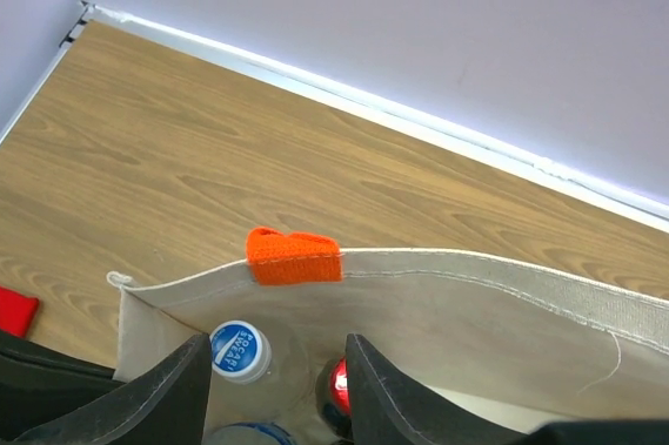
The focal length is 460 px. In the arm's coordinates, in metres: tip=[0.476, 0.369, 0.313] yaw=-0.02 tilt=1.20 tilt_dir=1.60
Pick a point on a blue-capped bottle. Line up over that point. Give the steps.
Blue-capped bottle: pixel (260, 358)
Going straight down, the gripper lands at: (316, 393)
Gap right in the image ≈ -0.021 m
Gap up in the image ≈ 0.010 m
Image right, in the arm's axes = (cos(yaw), sin(yaw)) = (cos(-0.02), sin(-0.02)) = (1.000, -0.020)
Image up, in the arm's axes = (-sin(yaw), cos(yaw)) = (0.020, 1.000)
Move = gap right × image right + gap up × image up = -0.021 × (1.000, -0.020) + 0.010 × (0.020, 1.000) = (-0.021, 0.010) m
Goal = tip + move = (0.476, 0.369) + (-0.021, 0.010) = (0.455, 0.379) m
Distance to move = √((-0.021)² + 0.010²) = 0.023 m
Already lined up (within 0.02 m)? 0.023 ≥ 0.02, so no
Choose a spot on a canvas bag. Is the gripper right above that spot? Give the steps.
Canvas bag: pixel (529, 345)
Going straight down, the gripper lands at: (316, 393)
Gap right in the image ≈ 0.121 m
Gap up in the image ≈ 0.018 m
Image right, in the arm's axes = (cos(yaw), sin(yaw)) = (cos(-0.02), sin(-0.02)) = (1.000, -0.020)
Image up, in the arm's axes = (-sin(yaw), cos(yaw)) = (0.020, 1.000)
Move = gap right × image right + gap up × image up = 0.121 × (1.000, -0.020) + 0.018 × (0.020, 1.000) = (0.121, 0.016) m
Goal = tip + move = (0.476, 0.369) + (0.121, 0.016) = (0.597, 0.385) m
Distance to move = √(0.121² + 0.016²) = 0.122 m
Lined up (within 0.02 m)? 0.122 ≥ 0.02, so no
